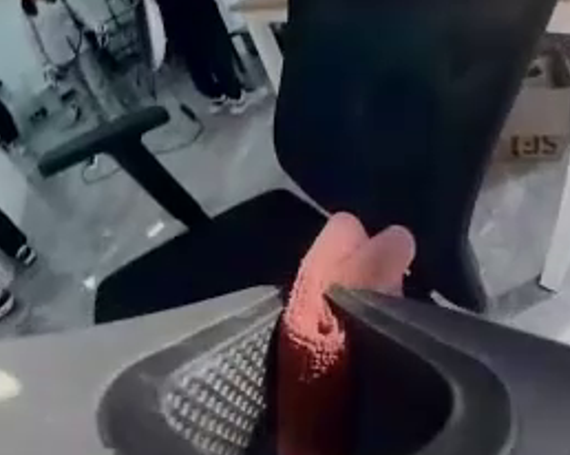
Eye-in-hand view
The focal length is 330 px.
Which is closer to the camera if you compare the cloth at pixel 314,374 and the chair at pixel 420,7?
The closer one is the cloth.
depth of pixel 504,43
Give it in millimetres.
Approximately 245 millimeters.
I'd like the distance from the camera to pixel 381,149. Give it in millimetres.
Looks like 451 millimeters.
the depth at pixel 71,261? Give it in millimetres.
I'd say 1741 millimeters.
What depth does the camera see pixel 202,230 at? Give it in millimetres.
716 millimeters.
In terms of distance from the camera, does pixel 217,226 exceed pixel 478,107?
yes
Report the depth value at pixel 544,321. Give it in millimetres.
Estimated at 744 millimeters.
